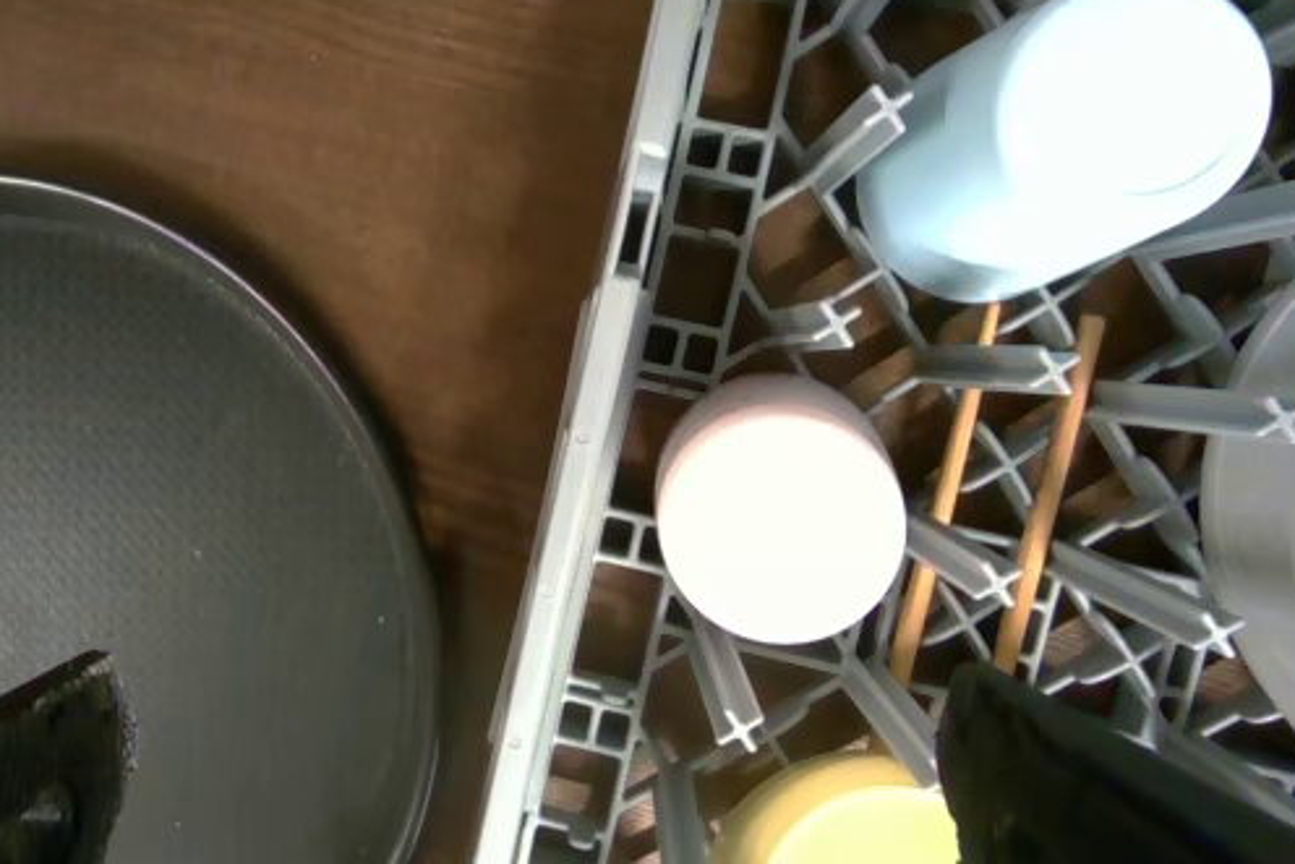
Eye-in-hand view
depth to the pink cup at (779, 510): 19.9 cm.
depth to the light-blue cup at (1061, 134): 18.7 cm.
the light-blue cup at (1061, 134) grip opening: 6.1 cm.
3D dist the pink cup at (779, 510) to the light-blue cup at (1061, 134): 10.5 cm.
